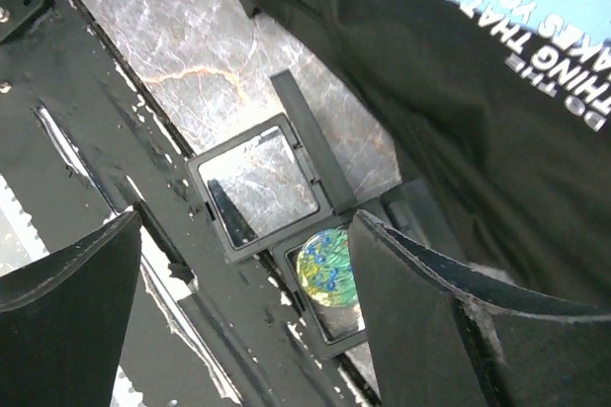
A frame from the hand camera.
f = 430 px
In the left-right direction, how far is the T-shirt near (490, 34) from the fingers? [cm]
14.1 centimeters to the right.
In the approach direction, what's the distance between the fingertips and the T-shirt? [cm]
13.4 centimeters.
